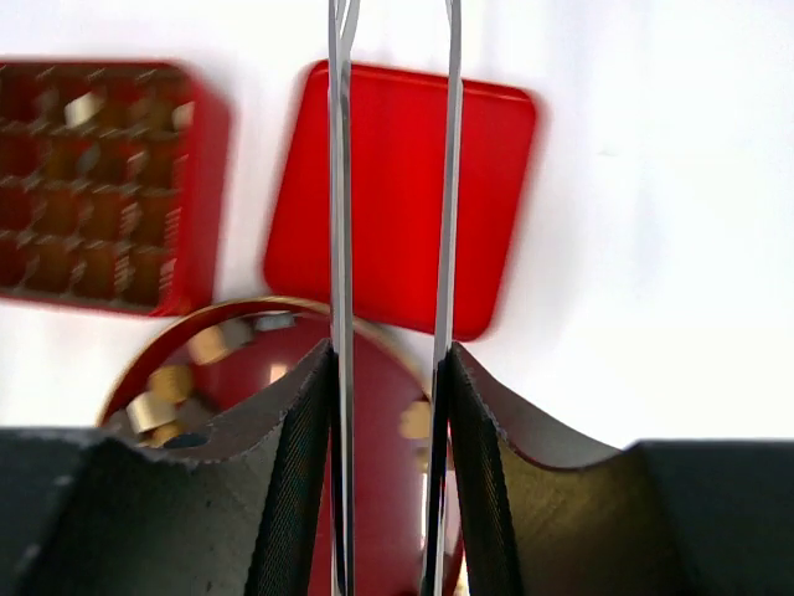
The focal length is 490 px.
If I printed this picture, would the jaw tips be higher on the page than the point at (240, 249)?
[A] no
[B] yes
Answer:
A
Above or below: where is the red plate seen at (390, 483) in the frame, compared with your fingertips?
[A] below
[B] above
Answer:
A
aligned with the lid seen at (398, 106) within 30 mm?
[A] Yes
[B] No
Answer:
B
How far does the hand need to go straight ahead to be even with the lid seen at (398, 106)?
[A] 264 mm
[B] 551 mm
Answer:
A
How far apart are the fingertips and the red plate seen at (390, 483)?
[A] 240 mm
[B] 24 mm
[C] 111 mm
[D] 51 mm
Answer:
A
